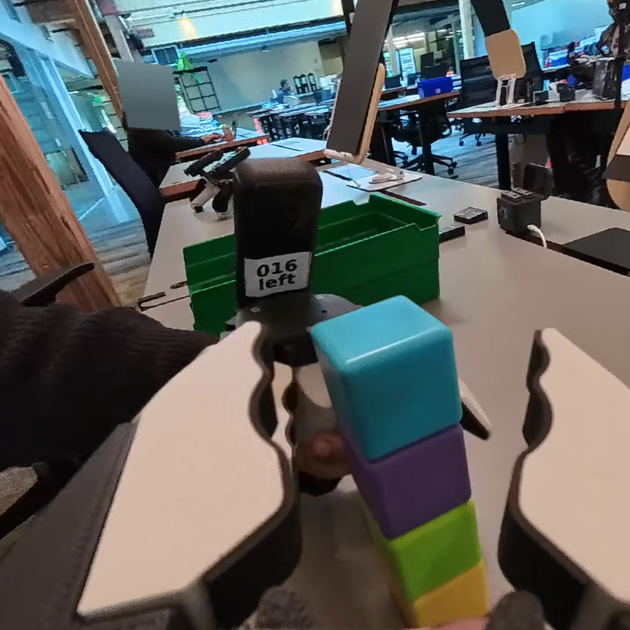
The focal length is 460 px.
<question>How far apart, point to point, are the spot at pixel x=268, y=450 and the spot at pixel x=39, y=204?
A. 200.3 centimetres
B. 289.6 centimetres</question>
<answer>A</answer>
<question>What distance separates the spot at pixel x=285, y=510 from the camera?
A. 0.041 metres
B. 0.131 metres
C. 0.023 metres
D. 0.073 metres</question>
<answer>D</answer>
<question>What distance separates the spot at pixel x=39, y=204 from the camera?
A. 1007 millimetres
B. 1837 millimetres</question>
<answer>B</answer>
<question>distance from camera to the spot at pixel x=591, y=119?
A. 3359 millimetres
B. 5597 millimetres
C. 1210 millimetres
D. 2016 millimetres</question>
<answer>D</answer>
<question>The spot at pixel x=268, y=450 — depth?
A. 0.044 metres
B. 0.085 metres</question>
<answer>B</answer>
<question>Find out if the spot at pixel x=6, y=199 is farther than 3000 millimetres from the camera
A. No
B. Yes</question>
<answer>A</answer>
